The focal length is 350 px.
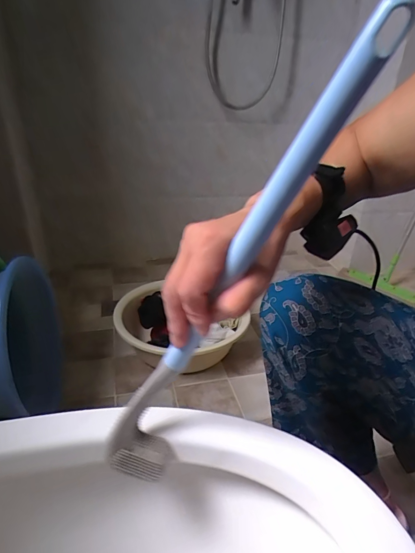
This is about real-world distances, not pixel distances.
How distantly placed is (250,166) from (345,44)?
642mm

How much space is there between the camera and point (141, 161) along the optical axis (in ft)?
4.39

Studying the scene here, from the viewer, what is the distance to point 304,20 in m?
1.38

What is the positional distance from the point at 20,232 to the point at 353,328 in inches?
51.62

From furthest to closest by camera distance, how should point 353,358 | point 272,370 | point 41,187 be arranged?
point 41,187
point 272,370
point 353,358

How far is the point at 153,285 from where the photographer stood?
44.51 inches

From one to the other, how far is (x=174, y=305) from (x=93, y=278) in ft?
4.16

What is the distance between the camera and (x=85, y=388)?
3.027 ft

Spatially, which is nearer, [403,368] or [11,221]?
[403,368]

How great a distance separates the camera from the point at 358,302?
1.379 ft

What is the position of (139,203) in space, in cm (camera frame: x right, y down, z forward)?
(-30.3, -32.1, 156.5)

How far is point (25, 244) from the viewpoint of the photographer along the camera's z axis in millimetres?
1404

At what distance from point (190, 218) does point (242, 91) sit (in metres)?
0.64

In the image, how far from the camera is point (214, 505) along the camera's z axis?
0.37 m

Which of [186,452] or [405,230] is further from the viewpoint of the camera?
[405,230]

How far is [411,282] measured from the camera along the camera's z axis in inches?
60.59

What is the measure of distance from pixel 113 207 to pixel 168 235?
1.151ft

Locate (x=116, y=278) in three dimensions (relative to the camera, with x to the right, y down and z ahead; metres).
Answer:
(-0.376, 0.010, 1.451)

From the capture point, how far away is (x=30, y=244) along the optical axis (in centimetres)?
142.3

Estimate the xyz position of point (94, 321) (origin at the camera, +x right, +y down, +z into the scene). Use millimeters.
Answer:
(-384, 153, 1190)

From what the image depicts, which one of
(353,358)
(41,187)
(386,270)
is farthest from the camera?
(386,270)

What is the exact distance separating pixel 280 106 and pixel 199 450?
1.62 metres

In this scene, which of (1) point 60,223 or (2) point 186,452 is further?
(1) point 60,223
